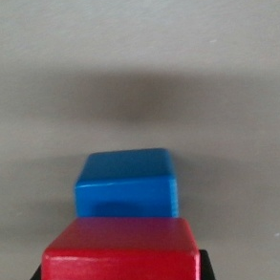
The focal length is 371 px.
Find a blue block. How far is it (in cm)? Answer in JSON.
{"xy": [126, 182], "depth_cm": 17.9}
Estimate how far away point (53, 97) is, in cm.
21.5
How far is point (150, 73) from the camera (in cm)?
21.4
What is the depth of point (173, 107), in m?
0.219
